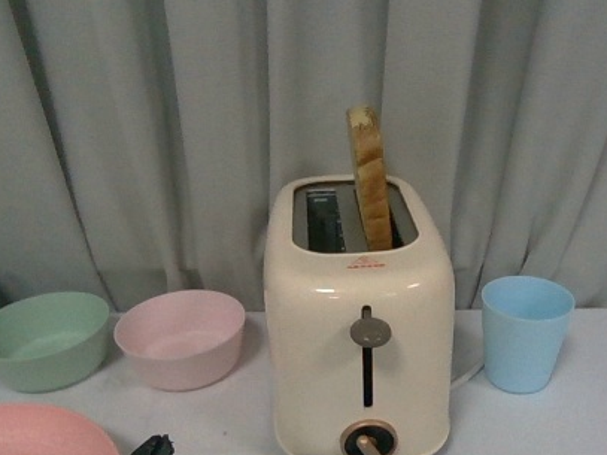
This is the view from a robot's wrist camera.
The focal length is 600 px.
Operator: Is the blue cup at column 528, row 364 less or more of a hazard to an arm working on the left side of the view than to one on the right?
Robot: less
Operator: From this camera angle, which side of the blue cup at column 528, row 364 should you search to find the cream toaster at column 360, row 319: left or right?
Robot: left
